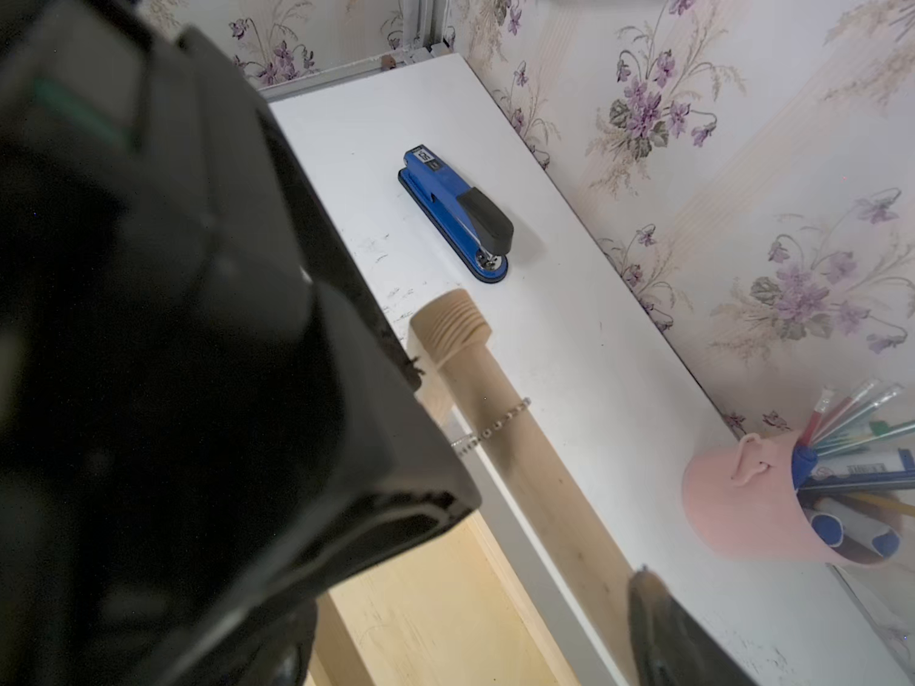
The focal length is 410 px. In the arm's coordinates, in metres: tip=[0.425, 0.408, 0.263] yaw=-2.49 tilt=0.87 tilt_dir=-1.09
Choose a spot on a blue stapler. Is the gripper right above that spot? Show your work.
Blue stapler: at (471, 223)
Spot straight below the gripper: (403, 556)
Offset right in the image ≈ 0.045 m
Offset up in the image ≈ 0.275 m
Image right, in the arm's axes = (cos(yaw), sin(yaw)) = (cos(-2.49), sin(-2.49)) = (-0.795, -0.606)
Image up, in the arm's axes = (-sin(yaw), cos(yaw)) = (0.606, -0.795)
Move = offset right * image right + offset up * image up = 0.045 * (-0.795, -0.606) + 0.275 * (0.606, -0.795) = (0.131, -0.246) m
New position = tip + move = (0.425, 0.408) + (0.131, -0.246) = (0.556, 0.162) m
Distance to move = sqrt(0.131^2 + (-0.246)^2) = 0.279 m
Lined up (within 0.02 m)? 0.279 >= 0.02, so no
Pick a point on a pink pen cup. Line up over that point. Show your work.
Pink pen cup: at (742, 506)
Spot straight below the gripper: (403, 556)
Offset right in the image ≈ 0.261 m
Offset up in the image ≈ 0.036 m
Image right, in the arm's axes = (cos(yaw), sin(yaw)) = (cos(-2.49), sin(-2.49)) = (-0.795, -0.606)
Image up, in the arm's axes = (-sin(yaw), cos(yaw)) = (0.606, -0.795)
Move = offset right * image right + offset up * image up = 0.261 * (-0.795, -0.606) + 0.036 * (0.606, -0.795) = (-0.186, -0.187) m
New position = tip + move = (0.425, 0.408) + (-0.186, -0.187) = (0.239, 0.221) m
Distance to move = sqrt((-0.186)^2 + (-0.187)^2) = 0.264 m
Lined up before the move (within 0.02 m)? 0.264 >= 0.02, so no
